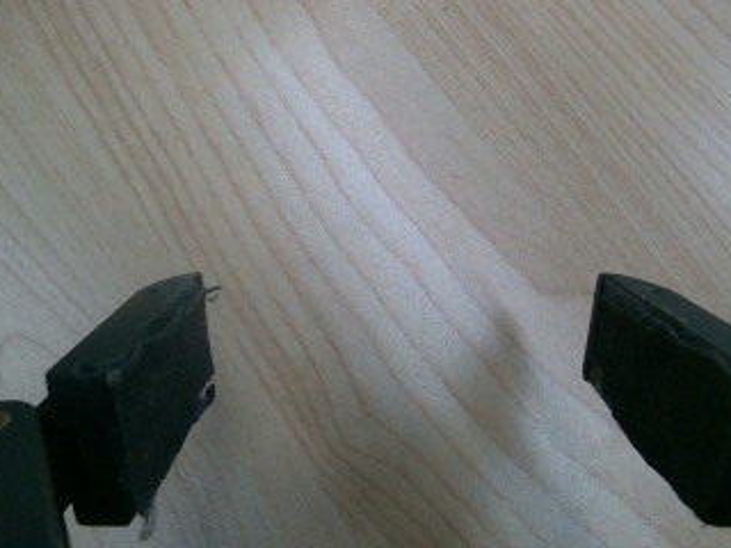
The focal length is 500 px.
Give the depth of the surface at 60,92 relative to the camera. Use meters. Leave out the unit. 0.136
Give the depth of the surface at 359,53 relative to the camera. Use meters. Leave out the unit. 0.144
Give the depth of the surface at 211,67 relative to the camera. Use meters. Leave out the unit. 0.140
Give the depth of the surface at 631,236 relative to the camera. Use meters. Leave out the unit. 0.138
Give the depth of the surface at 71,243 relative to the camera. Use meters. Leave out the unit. 0.128
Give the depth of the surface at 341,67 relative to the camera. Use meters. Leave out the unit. 0.142
